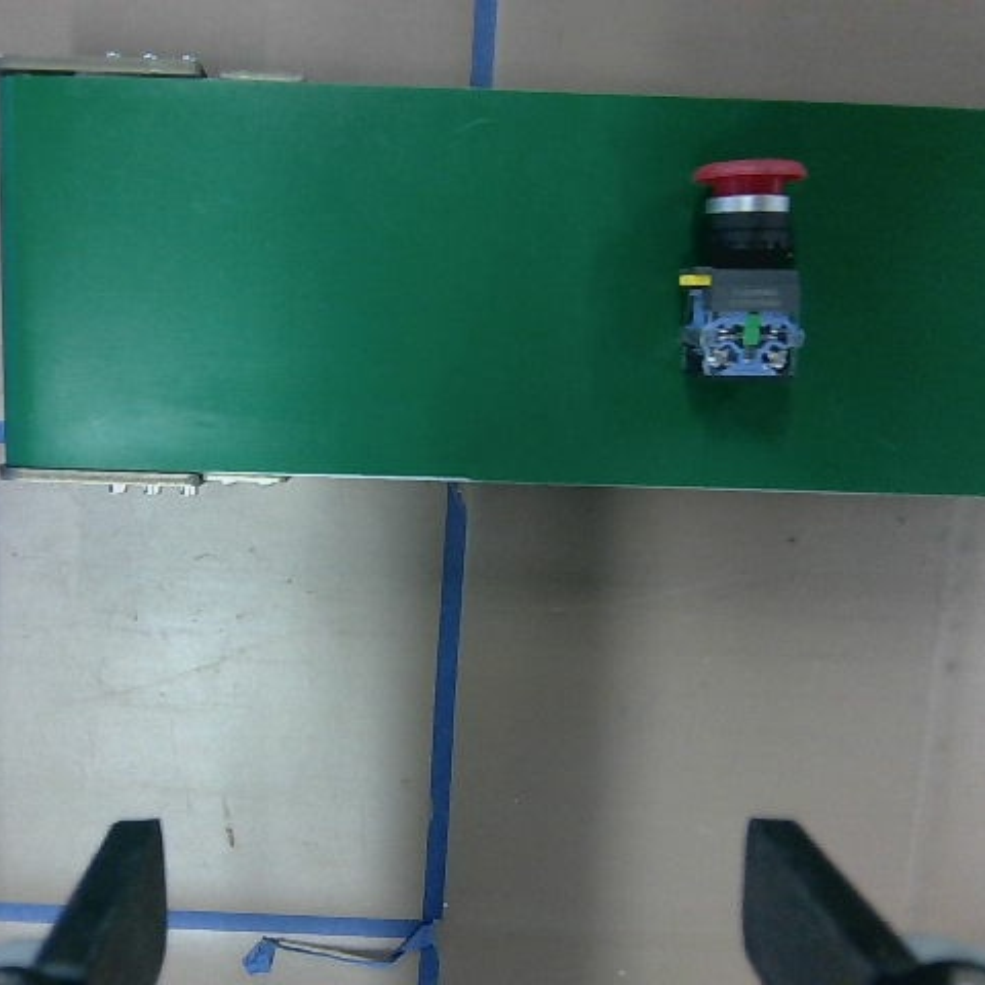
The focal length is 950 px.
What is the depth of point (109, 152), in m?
0.362
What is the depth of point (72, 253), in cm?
36.6
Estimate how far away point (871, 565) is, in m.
0.456
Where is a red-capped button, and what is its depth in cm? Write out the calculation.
Pixel: (760, 175)
Opposite edges: (694, 179), (807, 174)
Apparent span = sqrt((807 - 694)^2 + (179 - 174)^2) = 113 px
Actual span ≈ 4.0 cm
Depth = focal length * actual span / apparent span = 950 * 4.0 / 113 = 33.6 cm
